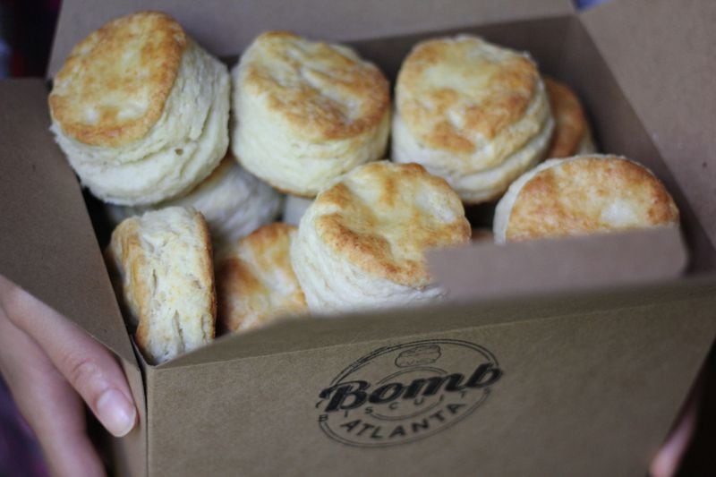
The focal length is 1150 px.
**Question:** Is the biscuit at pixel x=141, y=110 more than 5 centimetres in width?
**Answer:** Yep.

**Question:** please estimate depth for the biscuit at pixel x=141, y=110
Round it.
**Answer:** Its depth is about 17 inches.

